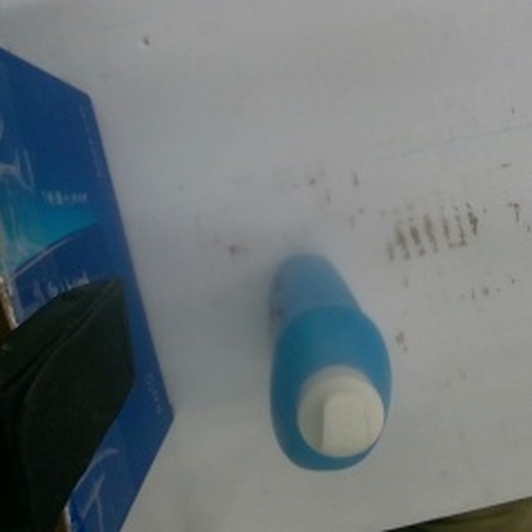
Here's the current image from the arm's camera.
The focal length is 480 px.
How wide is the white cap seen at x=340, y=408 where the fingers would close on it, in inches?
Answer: 1.3 in
